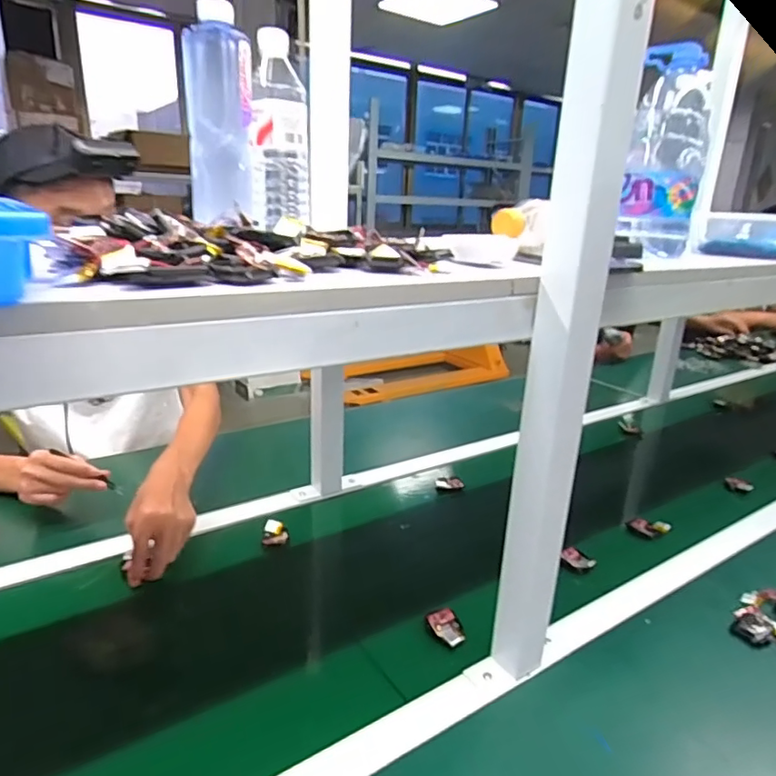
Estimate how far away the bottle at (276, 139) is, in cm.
62.9
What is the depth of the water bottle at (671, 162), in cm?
70.4
